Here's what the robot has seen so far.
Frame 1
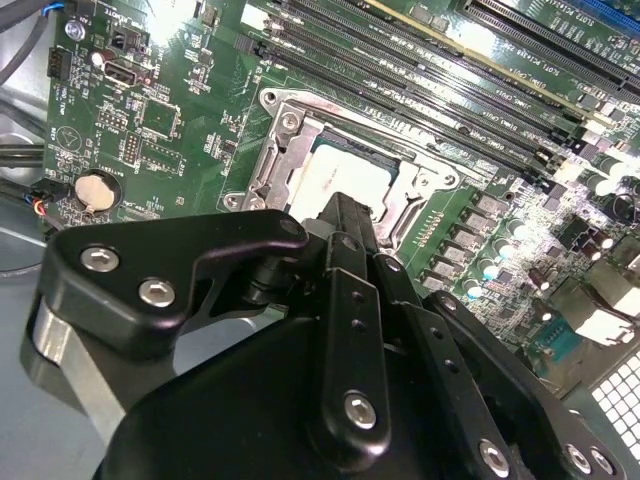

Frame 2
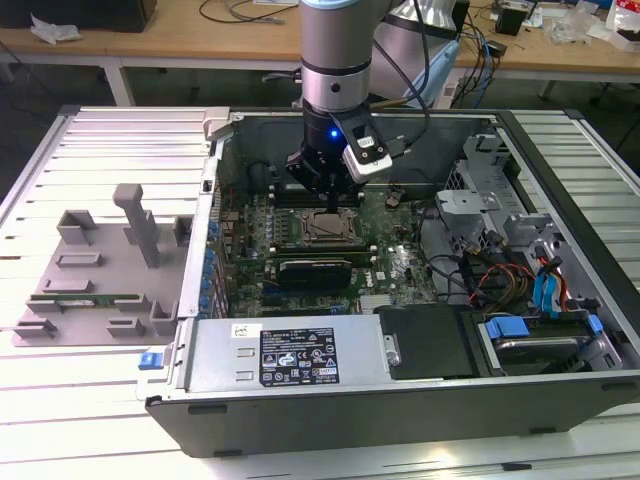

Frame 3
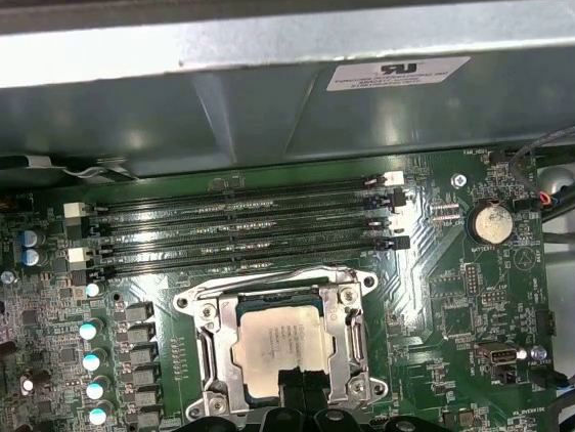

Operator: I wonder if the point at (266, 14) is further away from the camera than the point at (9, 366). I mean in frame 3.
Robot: No.
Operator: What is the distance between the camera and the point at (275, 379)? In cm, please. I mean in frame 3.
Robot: Roughly 19.5 cm.
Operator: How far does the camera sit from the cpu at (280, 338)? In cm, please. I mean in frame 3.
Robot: Roughly 19.6 cm.
